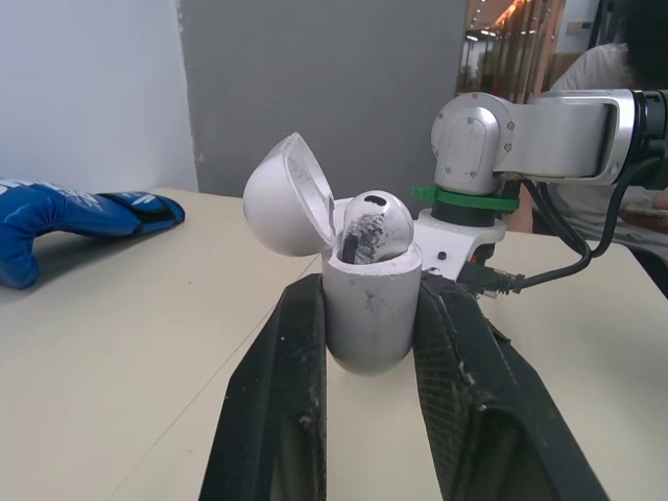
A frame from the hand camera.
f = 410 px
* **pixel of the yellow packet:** not visible
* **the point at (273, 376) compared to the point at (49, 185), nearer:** the point at (273, 376)
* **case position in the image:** (366, 313)
